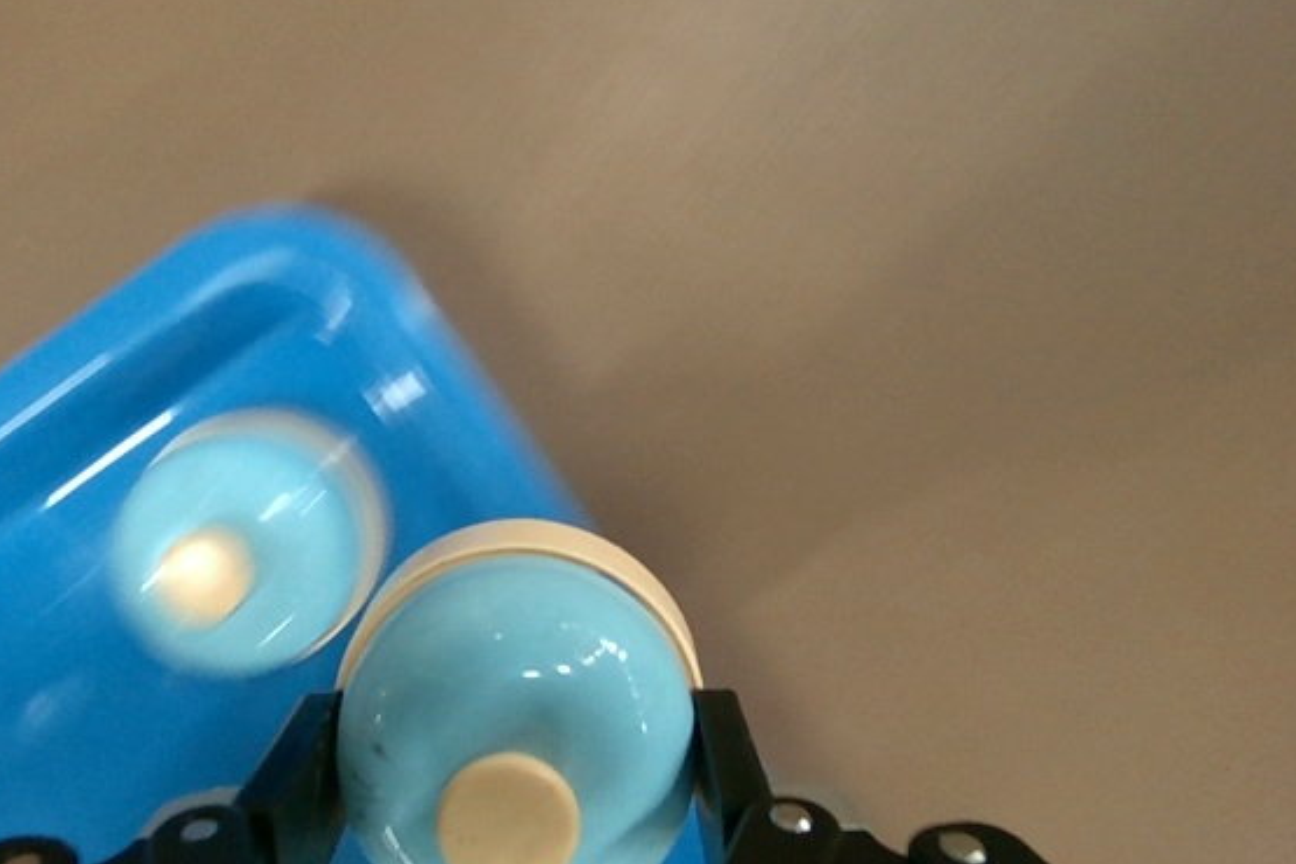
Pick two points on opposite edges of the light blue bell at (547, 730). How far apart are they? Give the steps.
True size ≈ 5.2 cm
Edge pixels: (340, 713), (689, 743)
Size in the image = √((689 - 340)² + (743 - 713)²) = 350 px
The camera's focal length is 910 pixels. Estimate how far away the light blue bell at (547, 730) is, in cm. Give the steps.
Depth = focal length × true size / size in the image = 910 × 5.2 / 350 = 13.5 cm
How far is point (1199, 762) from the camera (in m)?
0.249
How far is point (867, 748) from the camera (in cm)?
24.8
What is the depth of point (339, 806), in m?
0.146
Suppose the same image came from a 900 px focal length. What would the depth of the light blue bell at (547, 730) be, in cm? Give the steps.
Depth = focal length × true size / size in the image = 900 × 5.2 / 350 = 13.4 cm
